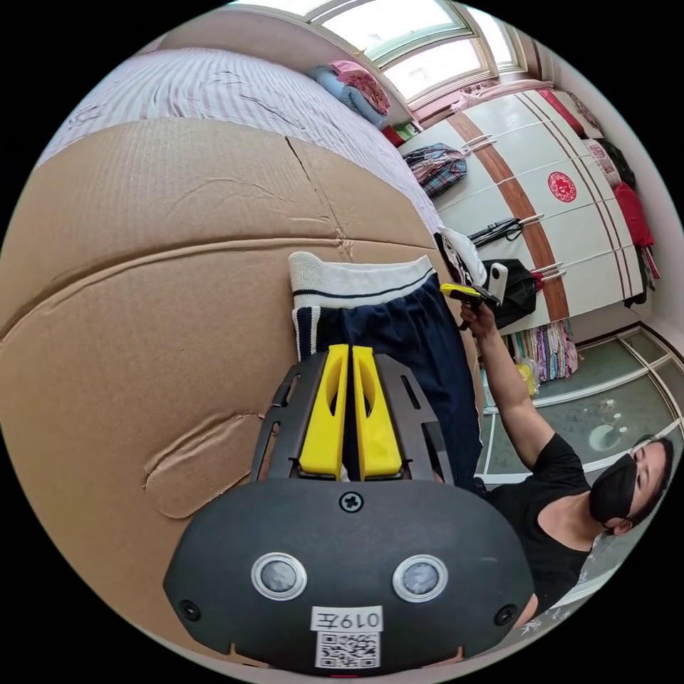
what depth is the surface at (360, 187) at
483 mm or so.
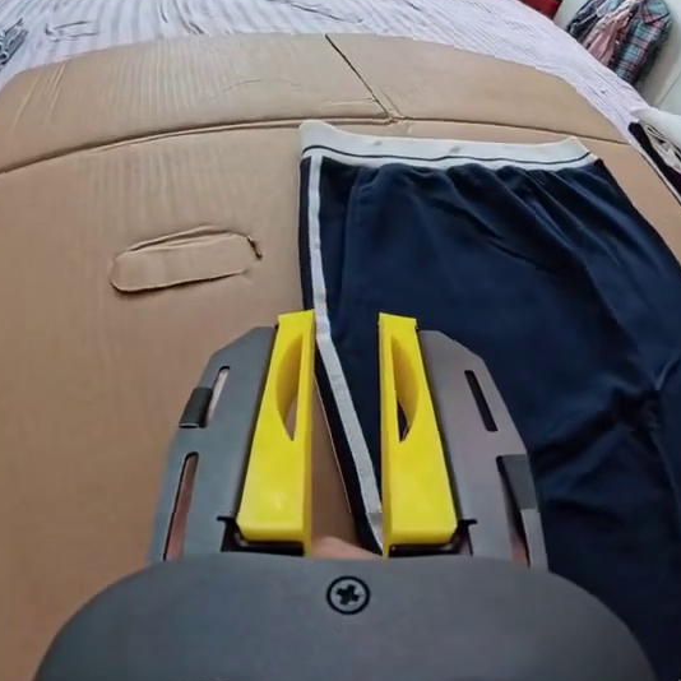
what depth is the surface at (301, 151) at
414 mm or so.
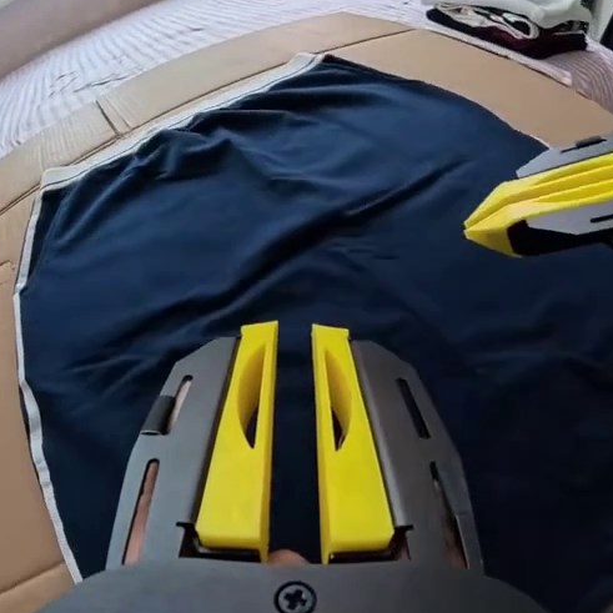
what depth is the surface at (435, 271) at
343 mm or so.
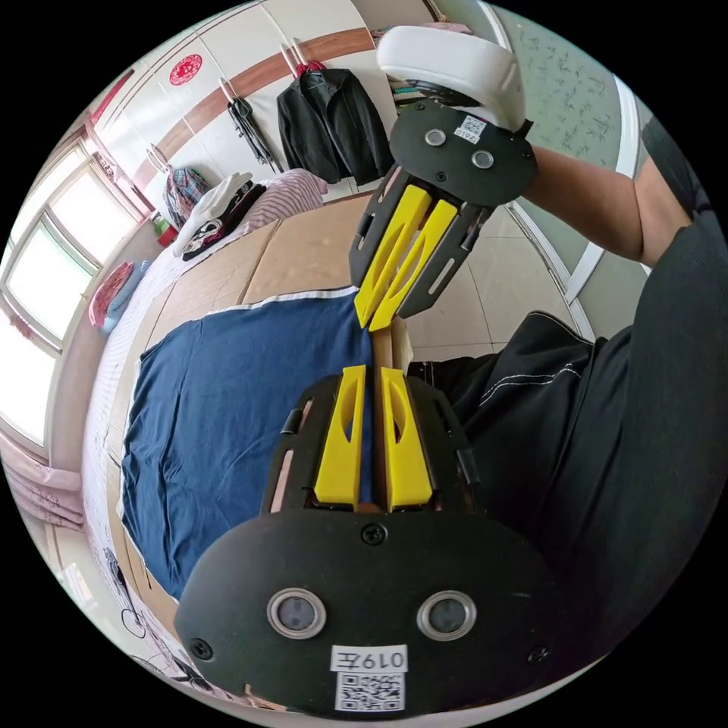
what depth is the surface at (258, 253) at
526 mm or so.
